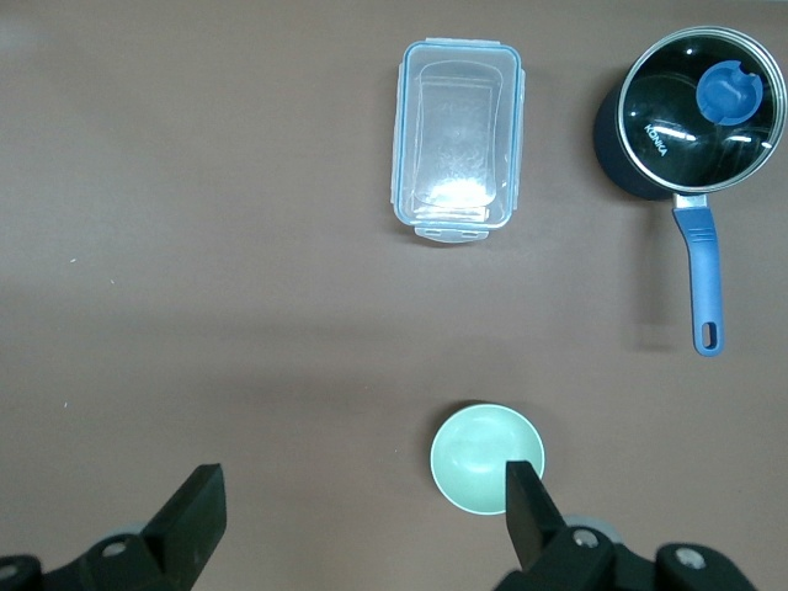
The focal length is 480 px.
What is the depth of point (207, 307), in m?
0.614
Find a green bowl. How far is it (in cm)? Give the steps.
Location: (485, 436)
Endpoints: (445, 495), (525, 417)
Size in pixels = sqrt((525 - 445)^2 + (495 - 417)^2) = 112 px
Physical size ≈ 13.6 cm
Depth = focal length * physical size / size in pixels = 480 * 13.6 / 112 = 58.3 cm
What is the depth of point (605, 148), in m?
0.552
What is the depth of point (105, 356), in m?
0.624
